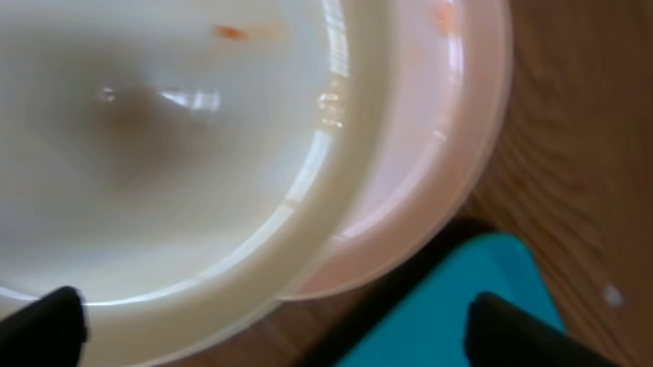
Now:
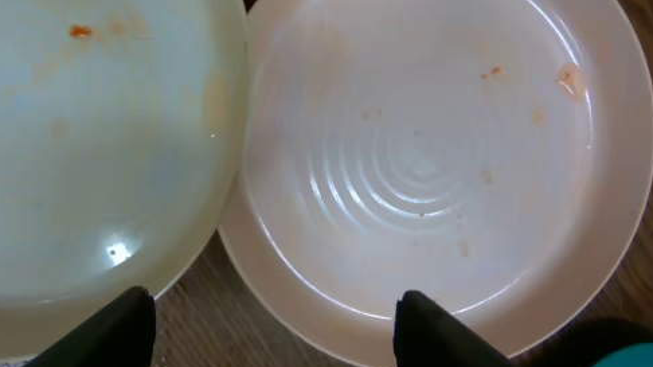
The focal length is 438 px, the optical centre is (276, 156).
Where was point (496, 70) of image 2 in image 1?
[379, 9]
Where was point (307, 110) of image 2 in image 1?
[195, 61]
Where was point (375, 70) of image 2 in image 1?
[264, 13]
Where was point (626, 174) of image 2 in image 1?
[482, 100]
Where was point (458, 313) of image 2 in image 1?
[346, 236]
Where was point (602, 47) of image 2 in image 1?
out of view
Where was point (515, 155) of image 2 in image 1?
[394, 90]
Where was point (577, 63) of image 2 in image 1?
[449, 1]
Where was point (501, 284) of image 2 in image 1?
[381, 206]
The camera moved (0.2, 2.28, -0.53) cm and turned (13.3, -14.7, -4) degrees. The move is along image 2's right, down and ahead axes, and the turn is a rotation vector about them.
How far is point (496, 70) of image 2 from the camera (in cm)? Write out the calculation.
In image 1: (379, 9)
Lens distortion: small
With the camera's turn undone = (379, 9) rotated by (-13.3, 14.7, 4) degrees = (507, 119)
Disparity in y = 119 − 70 = 49 px
Pixels from centre = 119 − 156 = -37 px
Depth = (focal length × move down − pixels from centre × move ahead) ÷ disparity = (438 × 2.28 − (-37) × (-0.53)) ÷ 49 = (998.64 − 19.61) ÷ 49 = 979.03 ÷ 49 = 20.0 cm
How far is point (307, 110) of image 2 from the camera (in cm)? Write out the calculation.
In image 1: (195, 61)
Lens distortion: small
With the camera's turn undone = (195, 61) rotated by (-13.3, 14.7, 4) degrees = (312, 164)
Disparity in y = 164 − 110 = 54 px
Pixels from centre = 164 − 156 = 8 px
Depth = (focal length × move down − pixels from centre × move ahead) ÷ disparity = (438 × 2.28 − 8 × (-0.53)) ÷ 54 = (998.64 − (-4.24)) ÷ 54 = 1002.88 ÷ 54 = 18.6 cm
